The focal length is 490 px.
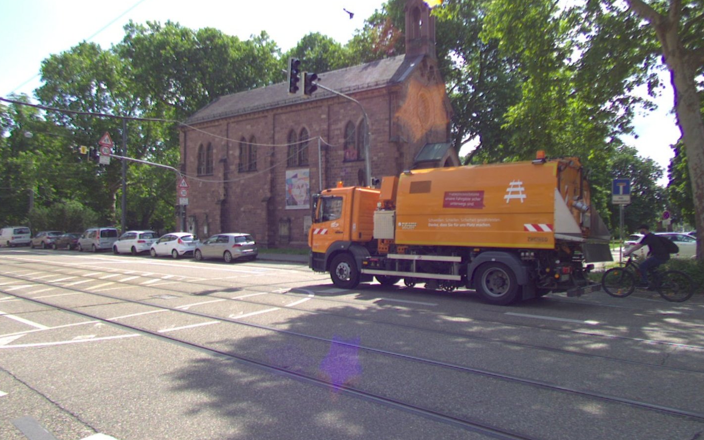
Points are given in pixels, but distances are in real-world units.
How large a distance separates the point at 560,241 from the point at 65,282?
12.4 metres

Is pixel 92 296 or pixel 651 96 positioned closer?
pixel 92 296

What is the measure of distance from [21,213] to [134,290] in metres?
63.7

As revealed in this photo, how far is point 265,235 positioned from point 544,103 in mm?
19336

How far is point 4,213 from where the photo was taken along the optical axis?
202 feet

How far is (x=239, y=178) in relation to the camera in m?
35.0

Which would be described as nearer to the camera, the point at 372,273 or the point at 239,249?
the point at 372,273

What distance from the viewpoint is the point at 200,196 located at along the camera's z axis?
122 feet

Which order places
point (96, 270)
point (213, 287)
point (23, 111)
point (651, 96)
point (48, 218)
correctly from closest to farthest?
point (213, 287), point (96, 270), point (651, 96), point (48, 218), point (23, 111)

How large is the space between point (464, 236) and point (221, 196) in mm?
27134

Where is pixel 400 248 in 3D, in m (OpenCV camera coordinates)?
(1.22, 0.69, 12.67)

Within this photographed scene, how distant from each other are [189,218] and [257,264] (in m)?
17.9

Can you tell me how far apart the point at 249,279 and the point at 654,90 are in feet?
50.9

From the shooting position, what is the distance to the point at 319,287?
40.4 feet

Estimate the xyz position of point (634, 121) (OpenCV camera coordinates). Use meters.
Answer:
(8.70, -2.94, 15.66)

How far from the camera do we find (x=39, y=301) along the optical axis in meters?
9.59

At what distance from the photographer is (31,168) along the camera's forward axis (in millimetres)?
53226

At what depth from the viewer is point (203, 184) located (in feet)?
122

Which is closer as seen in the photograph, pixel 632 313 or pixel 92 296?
pixel 632 313

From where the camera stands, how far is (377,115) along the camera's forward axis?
1137 inches

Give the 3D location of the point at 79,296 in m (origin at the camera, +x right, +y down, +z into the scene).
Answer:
(-5.92, 1.62, 10.38)

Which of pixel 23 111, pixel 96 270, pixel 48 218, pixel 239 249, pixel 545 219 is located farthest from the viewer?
pixel 23 111

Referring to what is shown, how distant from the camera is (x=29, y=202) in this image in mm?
63242
